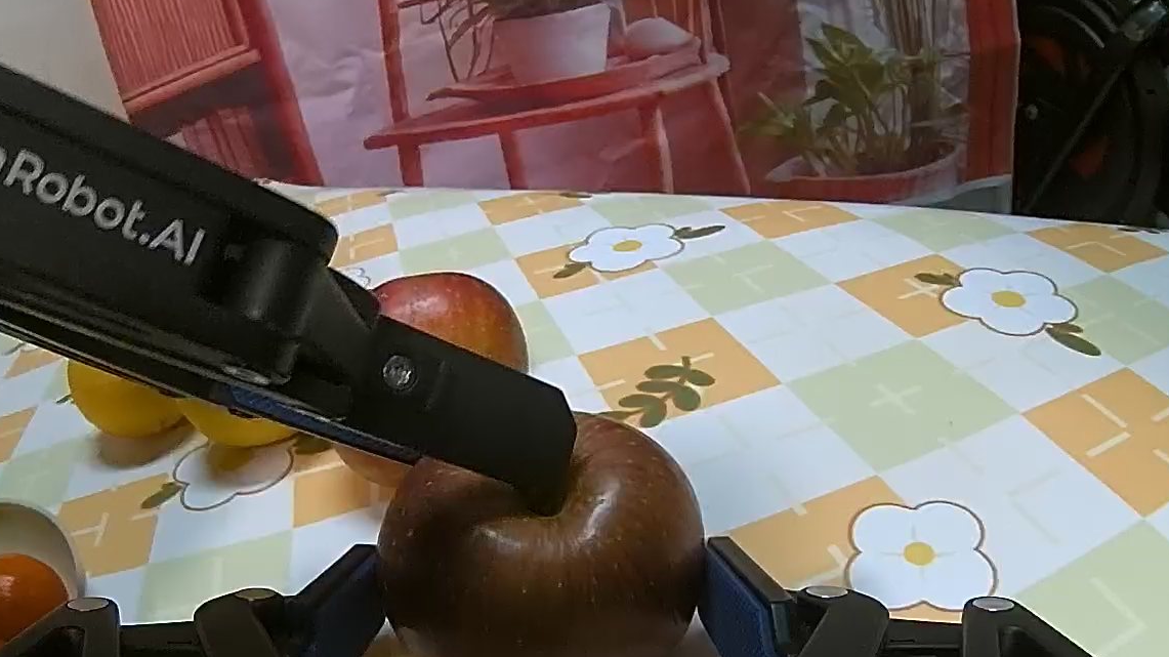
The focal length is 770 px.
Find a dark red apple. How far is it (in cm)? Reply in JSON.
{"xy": [528, 611], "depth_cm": 12.0}
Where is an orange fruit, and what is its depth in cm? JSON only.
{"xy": [10, 592], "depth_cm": 17.3}
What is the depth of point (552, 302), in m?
0.325
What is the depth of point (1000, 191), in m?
1.051
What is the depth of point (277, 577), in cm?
21.2
